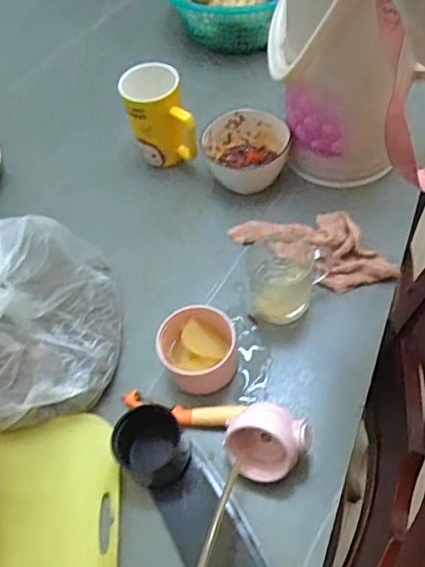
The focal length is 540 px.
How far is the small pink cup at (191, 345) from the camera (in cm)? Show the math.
Opposite edges: (196, 305), (196, 396)
True span: about 10.0 cm
Apparent span = 396 - 305 = 91 px
Distance = focal length * true span / apparent span = 540 * 10.0 / 91 = 59.3 cm
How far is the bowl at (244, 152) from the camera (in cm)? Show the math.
Opposite edges: (200, 150), (289, 150)
True span: about 12.3 cm
Apparent span = 289 - 200 = 89 px
Distance = focal length * true span / apparent span = 540 * 12.3 / 89 = 74.6 cm
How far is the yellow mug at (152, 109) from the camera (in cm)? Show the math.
Opposite edges: (141, 63), (177, 166)
True span: about 14.9 cm
Apparent span = sqrt((177 - 141)^2 + (166 - 63)^2) = 109 px
Distance = focal length * true span / apparent span = 540 * 14.9 / 109 = 73.8 cm
